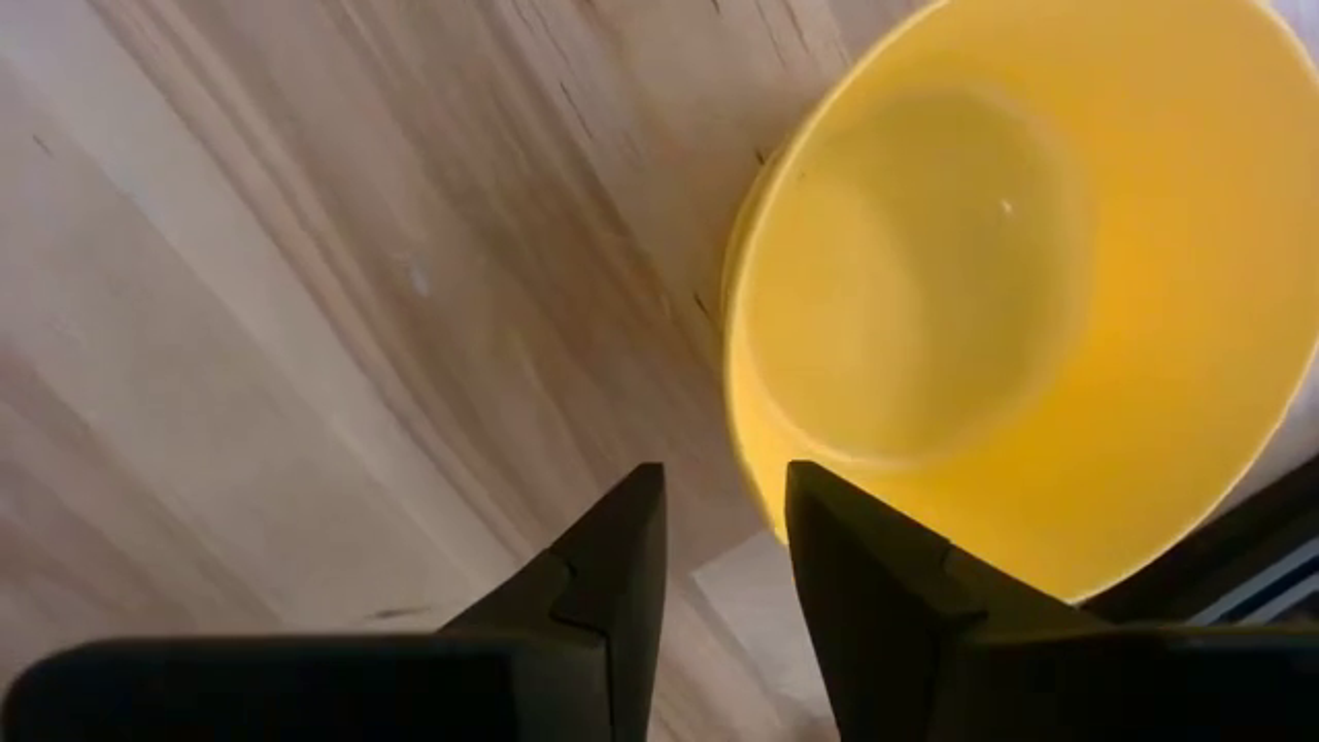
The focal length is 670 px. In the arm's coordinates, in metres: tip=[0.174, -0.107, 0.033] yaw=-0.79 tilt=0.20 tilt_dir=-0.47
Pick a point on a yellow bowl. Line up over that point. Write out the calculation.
Yellow bowl: pixel (1023, 277)
Going straight down, the gripper lands at: (674, 385)
Gap right in the picture ≈ 0.090 m
Gap up in the picture ≈ 0.024 m
Picture right, in the arm's axes = (cos(yaw), sin(yaw)) = (cos(-0.79), sin(-0.79)) = (0.704, -0.710)
Picture up, in the arm's axes = (-sin(yaw), cos(yaw)) = (0.710, 0.704)
Move = gap right · picture right + gap up · picture up = 0.090 · (0.704, -0.710) + 0.024 · (0.710, 0.704) = (0.080, -0.047) m
Goal = tip + move = (0.174, -0.107) + (0.080, -0.047) = (0.254, -0.154) m
Distance to move = √(0.080² + (-0.047)²) = 0.093 m
Lined up to begin with (within 0.02 m)? 0.093 ≥ 0.02, so no
